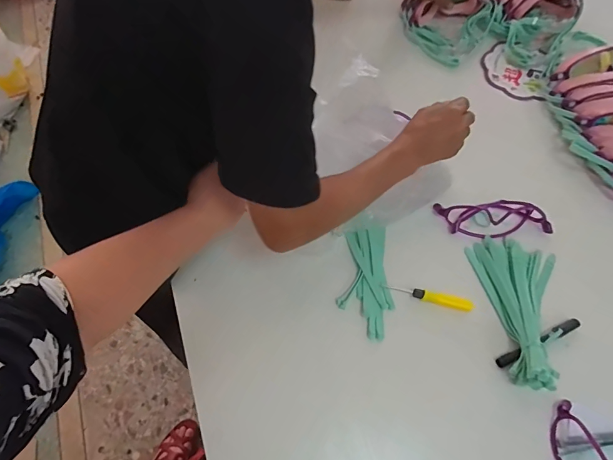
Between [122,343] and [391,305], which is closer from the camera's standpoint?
[391,305]

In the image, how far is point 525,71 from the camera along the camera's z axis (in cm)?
81.9

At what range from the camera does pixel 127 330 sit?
48.47 inches

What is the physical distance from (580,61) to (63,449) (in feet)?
5.347

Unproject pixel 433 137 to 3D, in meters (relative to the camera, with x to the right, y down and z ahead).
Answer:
(0.168, -0.124, 0.518)

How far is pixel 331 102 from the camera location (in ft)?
1.889

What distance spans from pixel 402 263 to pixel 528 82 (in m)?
0.506

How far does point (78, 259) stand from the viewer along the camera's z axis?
346mm

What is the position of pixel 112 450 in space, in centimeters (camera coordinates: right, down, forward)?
(-59.7, 67.7, 108.5)

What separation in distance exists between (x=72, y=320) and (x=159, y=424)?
1034 millimetres

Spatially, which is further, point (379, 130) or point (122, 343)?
point (122, 343)

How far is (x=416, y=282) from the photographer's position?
59.5 centimetres

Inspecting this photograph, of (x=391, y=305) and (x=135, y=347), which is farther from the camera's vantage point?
(x=135, y=347)

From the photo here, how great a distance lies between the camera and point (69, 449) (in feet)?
3.509

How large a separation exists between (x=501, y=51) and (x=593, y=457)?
75.3 cm

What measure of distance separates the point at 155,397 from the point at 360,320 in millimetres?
926

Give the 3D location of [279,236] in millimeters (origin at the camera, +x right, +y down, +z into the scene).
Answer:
(-30, 8, 410)

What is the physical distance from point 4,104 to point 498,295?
2.068 m

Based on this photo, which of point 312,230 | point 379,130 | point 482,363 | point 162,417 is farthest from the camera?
point 162,417

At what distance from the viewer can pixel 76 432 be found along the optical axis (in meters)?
1.097

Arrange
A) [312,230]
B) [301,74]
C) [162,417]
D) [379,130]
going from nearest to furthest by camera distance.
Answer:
[301,74] < [312,230] < [379,130] < [162,417]

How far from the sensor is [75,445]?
3.540 ft

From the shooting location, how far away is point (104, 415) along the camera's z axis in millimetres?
1129
